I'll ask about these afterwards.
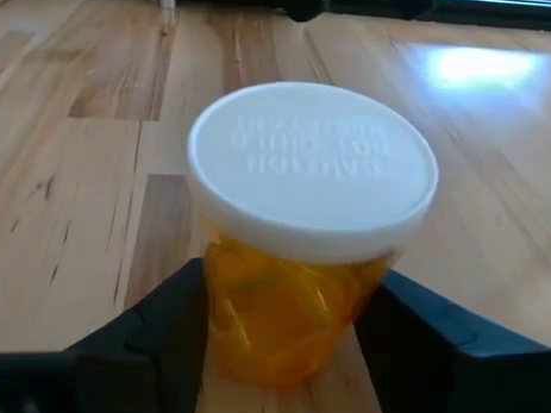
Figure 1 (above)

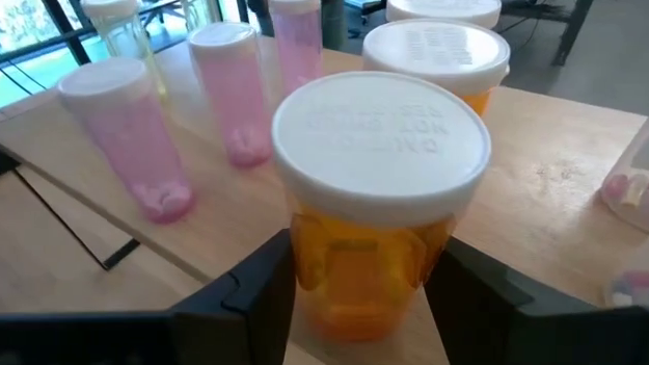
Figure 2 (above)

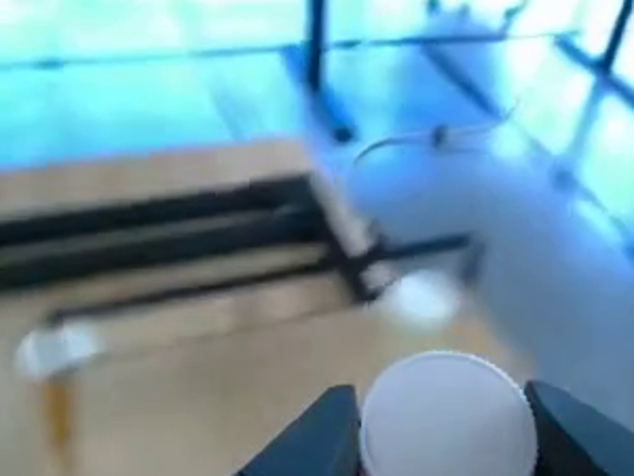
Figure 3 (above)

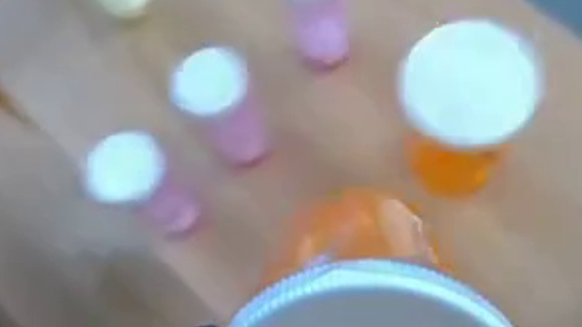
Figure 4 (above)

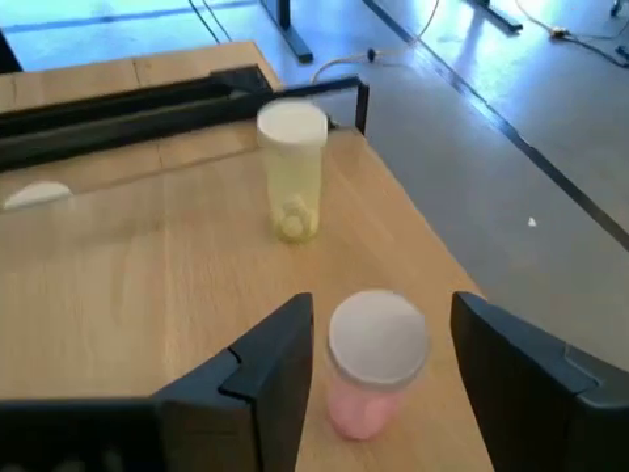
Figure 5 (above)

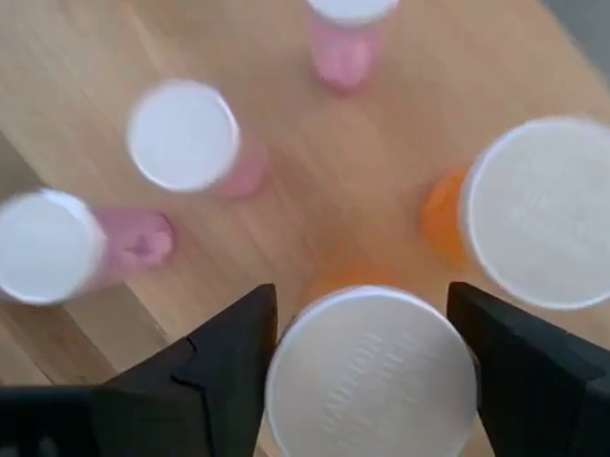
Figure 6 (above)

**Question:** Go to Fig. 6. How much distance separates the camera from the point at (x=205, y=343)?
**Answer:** 7 centimeters

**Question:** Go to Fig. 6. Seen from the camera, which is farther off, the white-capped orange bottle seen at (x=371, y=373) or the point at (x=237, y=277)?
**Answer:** The point at (x=237, y=277)

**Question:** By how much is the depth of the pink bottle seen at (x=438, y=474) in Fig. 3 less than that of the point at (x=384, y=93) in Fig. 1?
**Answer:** 14 centimeters

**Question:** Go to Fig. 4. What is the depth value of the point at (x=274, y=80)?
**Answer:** 30 centimeters

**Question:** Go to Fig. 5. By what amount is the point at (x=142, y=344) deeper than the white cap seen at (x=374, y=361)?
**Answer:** 7 centimeters

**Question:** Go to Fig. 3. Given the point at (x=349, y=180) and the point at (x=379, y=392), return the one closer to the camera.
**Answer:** The point at (x=379, y=392)

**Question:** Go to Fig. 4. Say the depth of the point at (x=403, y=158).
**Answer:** 28 centimeters

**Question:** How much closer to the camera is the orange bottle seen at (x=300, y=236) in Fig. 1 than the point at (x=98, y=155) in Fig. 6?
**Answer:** 10 centimeters

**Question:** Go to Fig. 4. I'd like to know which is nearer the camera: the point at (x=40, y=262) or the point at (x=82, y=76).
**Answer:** The point at (x=82, y=76)

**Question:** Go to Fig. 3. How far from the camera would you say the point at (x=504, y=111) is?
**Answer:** 270 centimeters

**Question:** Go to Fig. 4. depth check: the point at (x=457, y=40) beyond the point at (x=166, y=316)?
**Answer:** No

